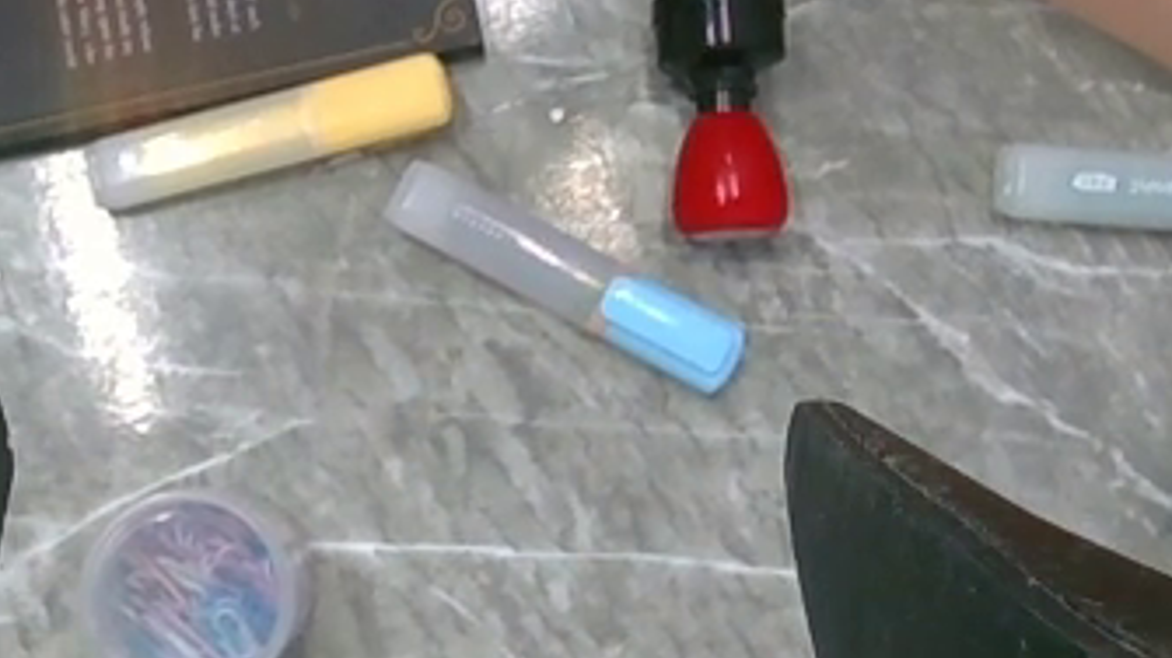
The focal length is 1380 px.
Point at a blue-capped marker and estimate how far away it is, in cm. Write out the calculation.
Location: (446, 211)
Edge pixels: (400, 189), (737, 367)
Size in pixels = sqrt((737 - 400)**2 + (367 - 189)**2) = 381 px
True size ~ 11.8 cm
Distance from the camera = focal length * true size / size in pixels = 1380 * 11.8 / 381 = 42.7 cm
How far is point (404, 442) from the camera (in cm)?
43.4
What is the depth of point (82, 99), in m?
0.448
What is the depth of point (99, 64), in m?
0.449
